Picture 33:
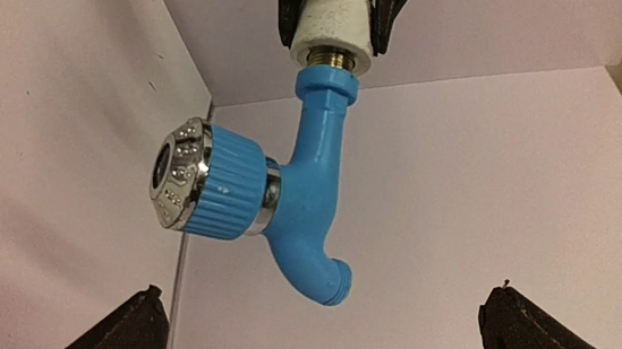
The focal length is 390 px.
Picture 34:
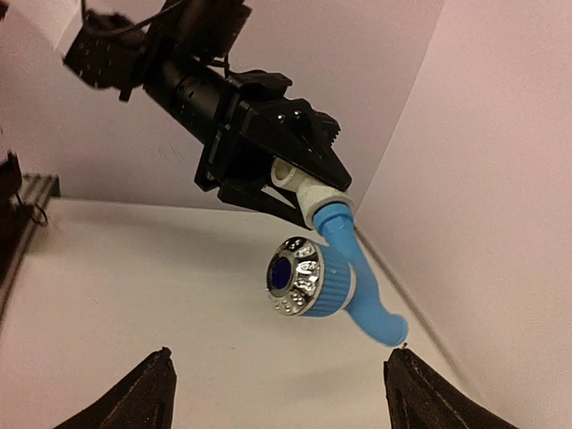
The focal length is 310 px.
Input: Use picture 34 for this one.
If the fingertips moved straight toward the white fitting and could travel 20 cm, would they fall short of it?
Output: No
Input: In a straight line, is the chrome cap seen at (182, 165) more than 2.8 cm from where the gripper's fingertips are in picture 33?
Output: Yes
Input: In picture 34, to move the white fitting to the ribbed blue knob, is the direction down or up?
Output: down
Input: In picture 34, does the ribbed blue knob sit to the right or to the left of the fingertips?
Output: right
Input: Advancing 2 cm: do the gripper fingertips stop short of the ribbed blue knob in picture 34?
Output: Yes
